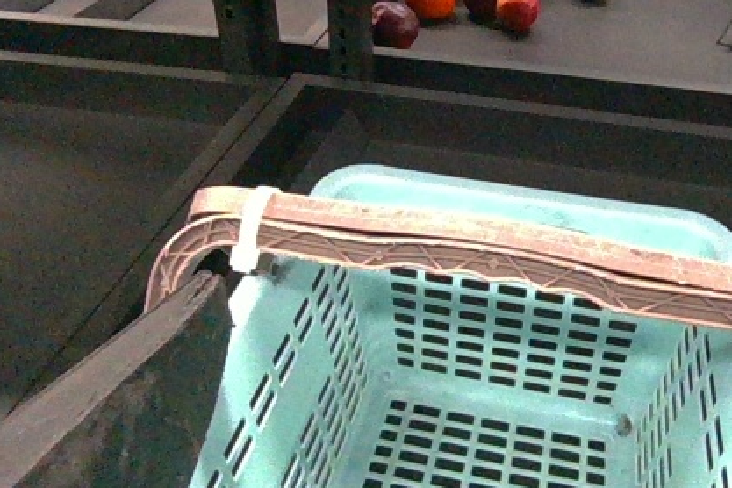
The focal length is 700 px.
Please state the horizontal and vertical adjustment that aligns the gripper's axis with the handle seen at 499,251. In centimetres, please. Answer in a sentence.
Shift 1.3 cm to the right and 10.3 cm down.
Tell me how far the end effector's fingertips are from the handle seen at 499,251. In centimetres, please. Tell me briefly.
About 17.3 cm straight-line.
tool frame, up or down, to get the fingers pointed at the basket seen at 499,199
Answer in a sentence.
To aim directly at the basket seen at 499,199, the end effector must shift, in its own frame, down.
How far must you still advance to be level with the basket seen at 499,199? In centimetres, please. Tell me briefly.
Approximately 32.6 cm.
